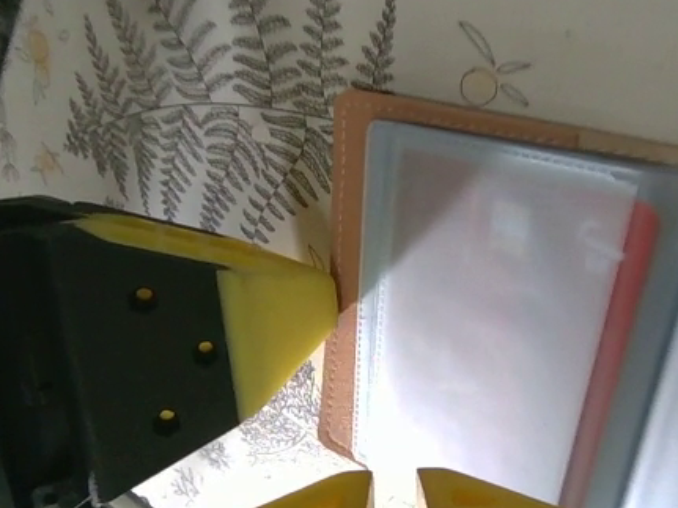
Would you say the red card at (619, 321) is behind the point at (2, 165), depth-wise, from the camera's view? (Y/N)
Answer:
N
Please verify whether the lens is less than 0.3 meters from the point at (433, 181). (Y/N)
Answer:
Y
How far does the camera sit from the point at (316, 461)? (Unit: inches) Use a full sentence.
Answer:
The point at (316, 461) lies at roughly 7.9 inches from the camera.
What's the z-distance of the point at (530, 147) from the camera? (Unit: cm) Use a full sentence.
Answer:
The point at (530, 147) lies at roughly 11.5 centimeters from the camera.
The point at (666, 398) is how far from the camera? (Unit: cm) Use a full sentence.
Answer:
From the viewpoint of this photo, the point at (666, 398) is 10.9 centimeters away.
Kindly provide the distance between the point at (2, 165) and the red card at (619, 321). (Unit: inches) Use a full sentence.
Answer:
A string stretched from the point at (2, 165) to the red card at (619, 321) would measure 10.6 inches.
